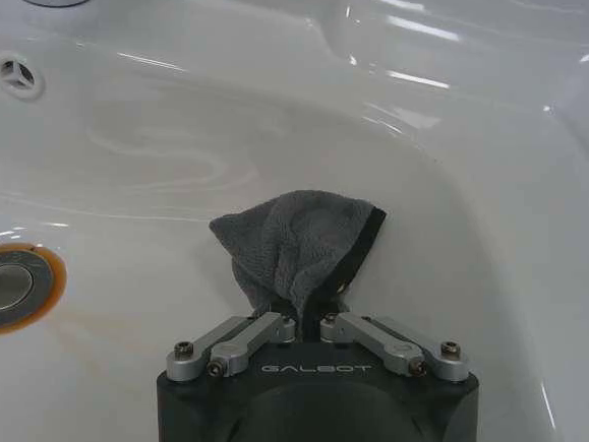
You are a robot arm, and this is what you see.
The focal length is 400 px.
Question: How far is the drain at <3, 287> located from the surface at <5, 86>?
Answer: 5.1 inches or so.

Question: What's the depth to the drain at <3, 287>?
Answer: Roughly 10.1 inches.

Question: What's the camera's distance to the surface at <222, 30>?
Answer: 10.0 inches or so.

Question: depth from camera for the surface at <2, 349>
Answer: 9.0 inches, roughly.

